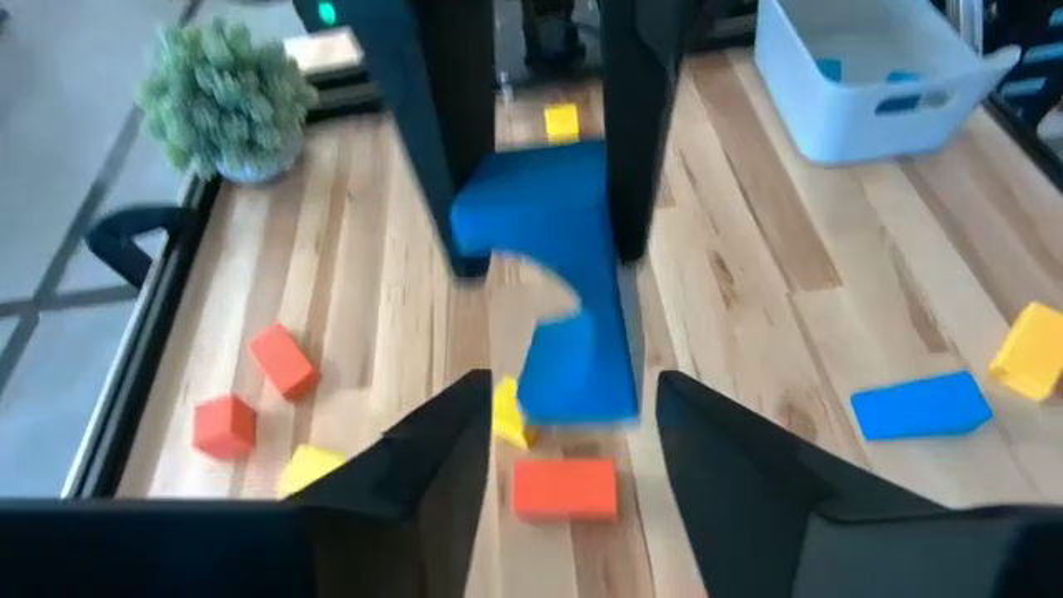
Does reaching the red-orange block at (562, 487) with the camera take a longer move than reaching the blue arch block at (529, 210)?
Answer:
Yes.
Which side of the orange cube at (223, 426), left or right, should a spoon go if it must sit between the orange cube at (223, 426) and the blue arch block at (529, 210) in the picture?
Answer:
Right.
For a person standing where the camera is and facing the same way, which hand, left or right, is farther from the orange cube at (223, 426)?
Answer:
Right.
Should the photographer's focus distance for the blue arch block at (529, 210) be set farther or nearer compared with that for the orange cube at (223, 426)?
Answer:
Nearer.
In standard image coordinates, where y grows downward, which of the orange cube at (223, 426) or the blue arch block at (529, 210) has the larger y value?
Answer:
The orange cube.
